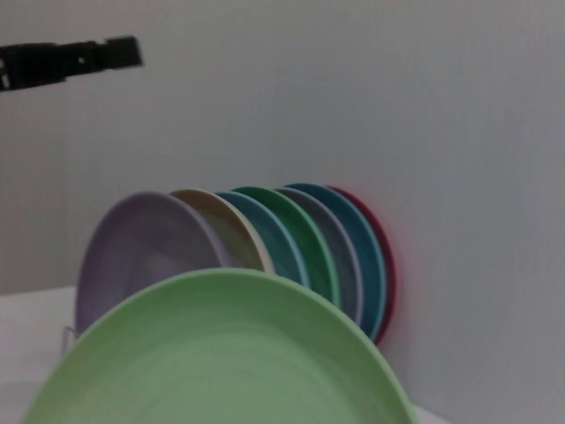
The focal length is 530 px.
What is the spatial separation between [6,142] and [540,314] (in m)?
0.869

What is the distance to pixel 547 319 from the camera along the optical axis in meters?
0.427

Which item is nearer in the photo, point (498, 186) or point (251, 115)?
point (498, 186)

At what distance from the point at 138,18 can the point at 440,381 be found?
0.615 m

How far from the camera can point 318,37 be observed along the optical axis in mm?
563

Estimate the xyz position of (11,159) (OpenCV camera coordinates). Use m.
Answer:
(-0.474, -0.092, 0.923)

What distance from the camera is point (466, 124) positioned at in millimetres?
460

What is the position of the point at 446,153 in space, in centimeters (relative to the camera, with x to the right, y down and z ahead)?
(14.0, -5.3, 47.5)

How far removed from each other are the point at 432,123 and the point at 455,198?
0.232ft

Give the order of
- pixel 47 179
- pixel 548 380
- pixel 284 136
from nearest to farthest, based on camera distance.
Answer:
pixel 548 380 → pixel 284 136 → pixel 47 179

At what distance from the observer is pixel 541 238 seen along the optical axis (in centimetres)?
42.5

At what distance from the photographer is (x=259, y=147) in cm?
63.3

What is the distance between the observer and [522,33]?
1.389ft

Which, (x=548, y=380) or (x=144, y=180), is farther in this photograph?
(x=144, y=180)

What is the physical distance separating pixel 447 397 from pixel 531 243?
165mm

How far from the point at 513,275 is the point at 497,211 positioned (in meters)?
0.054

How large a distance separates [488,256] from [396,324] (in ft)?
0.395

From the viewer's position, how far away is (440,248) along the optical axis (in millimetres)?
486

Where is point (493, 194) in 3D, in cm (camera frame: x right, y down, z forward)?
(17.1, -1.5, 44.8)

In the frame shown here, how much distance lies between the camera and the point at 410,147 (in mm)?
499

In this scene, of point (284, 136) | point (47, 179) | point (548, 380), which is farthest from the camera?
point (47, 179)

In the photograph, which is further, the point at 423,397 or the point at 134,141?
the point at 134,141

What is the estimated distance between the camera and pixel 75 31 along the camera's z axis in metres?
0.876
